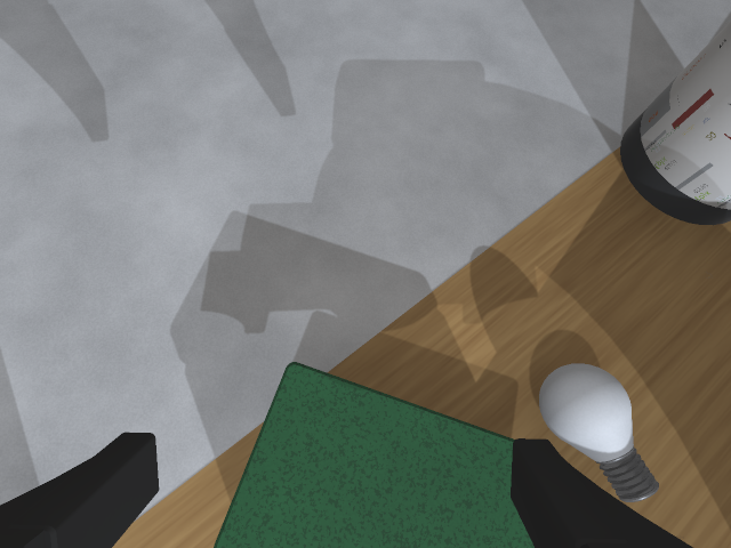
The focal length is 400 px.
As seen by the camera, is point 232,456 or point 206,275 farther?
point 206,275

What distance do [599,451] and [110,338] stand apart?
0.601ft

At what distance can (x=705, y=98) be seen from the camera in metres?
0.159

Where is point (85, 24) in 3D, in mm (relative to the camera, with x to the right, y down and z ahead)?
(-150, -133, 216)

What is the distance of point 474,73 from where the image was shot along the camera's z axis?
0.221 meters

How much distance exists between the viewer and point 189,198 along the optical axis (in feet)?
0.600

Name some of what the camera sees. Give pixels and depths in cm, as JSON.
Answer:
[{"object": "bulb", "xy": [597, 425], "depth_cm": 13.2}, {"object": "sponge", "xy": [370, 474], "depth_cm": 11.8}]

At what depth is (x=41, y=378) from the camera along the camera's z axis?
0.152 meters

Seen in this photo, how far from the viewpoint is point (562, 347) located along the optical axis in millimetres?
169

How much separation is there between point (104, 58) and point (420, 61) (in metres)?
0.166

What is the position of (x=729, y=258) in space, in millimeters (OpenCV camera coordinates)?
(170, -7, 189)

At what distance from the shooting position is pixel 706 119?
0.524 feet

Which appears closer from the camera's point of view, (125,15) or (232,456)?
(232,456)

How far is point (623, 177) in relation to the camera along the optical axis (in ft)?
0.662

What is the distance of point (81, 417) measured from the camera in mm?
148

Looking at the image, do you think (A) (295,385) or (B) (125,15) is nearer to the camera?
(A) (295,385)

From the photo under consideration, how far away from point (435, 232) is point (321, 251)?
53mm

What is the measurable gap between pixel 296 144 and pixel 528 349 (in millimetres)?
142
